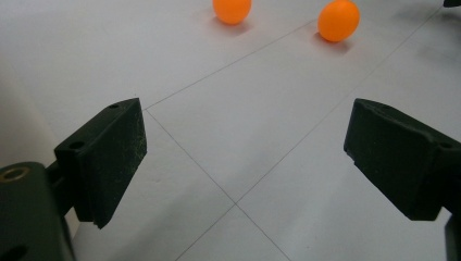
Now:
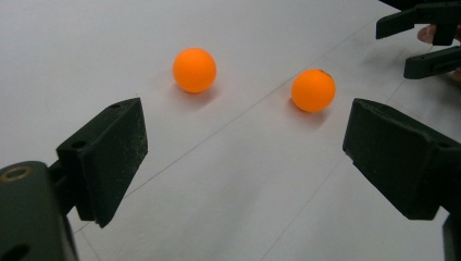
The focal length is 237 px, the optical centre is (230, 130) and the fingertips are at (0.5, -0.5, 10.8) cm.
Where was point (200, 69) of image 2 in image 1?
[237, 3]
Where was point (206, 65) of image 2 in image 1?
out of view
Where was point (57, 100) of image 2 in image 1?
[112, 26]
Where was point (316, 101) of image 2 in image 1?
[341, 30]
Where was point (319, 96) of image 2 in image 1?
[343, 25]
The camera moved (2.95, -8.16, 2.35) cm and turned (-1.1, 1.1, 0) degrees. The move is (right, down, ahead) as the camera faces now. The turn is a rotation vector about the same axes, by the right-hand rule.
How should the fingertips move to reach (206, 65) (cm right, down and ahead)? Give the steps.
Match in image 1: out of view, so can't triangulate
Depth ≈ 20.5 cm
Right of the camera = (x - centre x) · depth / focal length = (206 - 230) · 20.5 / 237 = -2.1 cm
Down from the camera = (y - centre y) · depth / focal length = (65 - 130) · 20.5 / 237 = -5.6 cm
Offset = (right, down, depth) - fingertips = (-2.1, -5.6, 20.5) - (0.5, -0.5, 10.8) = (-2.6, -5.1, 9.7) cm
Between the fingers? no
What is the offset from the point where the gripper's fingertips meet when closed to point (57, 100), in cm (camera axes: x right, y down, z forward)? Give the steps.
Match in image 1: (112, 26)
Lens distortion: small
Without the rotation = (112, 26) rotated by (1.1, -1.1, 0) degrees = (105, 19)
Disparity in y = 19 - 100 = -81 px
Pixels from centre = 19 - 130 = -111 px
Depth = (focal length · move down - pixels from centre · move ahead) / disparity = (237 · (-8.16) - (-111) · 2.35) / (-81) = (-1933.92 - (-260.85)) / (-81) = -1673.07 / (-81) = 20.7 cm
Right of the camera ≈ -15.4 cm
Down from the camera ≈ -2.7 cm
Offset = (right, down, depth) - fingertips = (-15.4, -2.7, 20.7) - (0.5, -0.5, 10.8) = (-15.9, -2.2, 9.9) cm
Between the fingers? no
